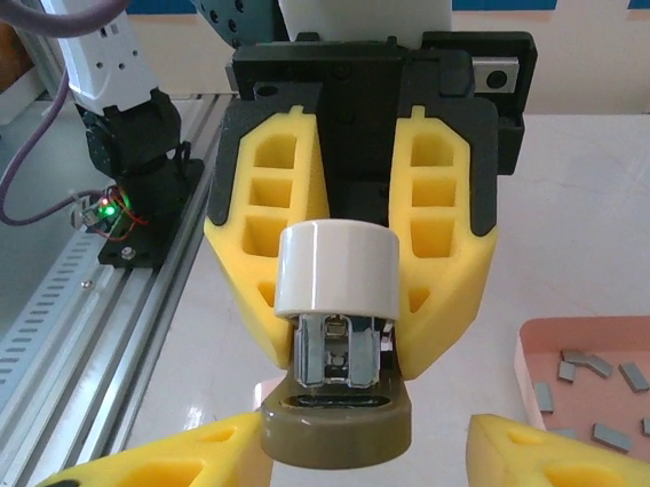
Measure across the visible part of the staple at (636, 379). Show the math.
Real size ≈ 2.6 cm
Endpoints: (626, 363), (643, 391)
Size in pixels = √((643 − 626)² + (391 − 363)²) = 33 px
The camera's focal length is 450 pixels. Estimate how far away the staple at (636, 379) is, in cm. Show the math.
Depth = focal length × real size ÷ size in pixels = 450 × 2.6 ÷ 33 = 35.5 cm
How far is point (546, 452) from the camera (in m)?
0.072
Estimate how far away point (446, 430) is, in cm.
35.1
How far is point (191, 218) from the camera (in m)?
0.529
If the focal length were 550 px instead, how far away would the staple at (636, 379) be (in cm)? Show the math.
Depth = focal length × real size ÷ size in pixels = 550 × 2.6 ÷ 33 = 43.3 cm
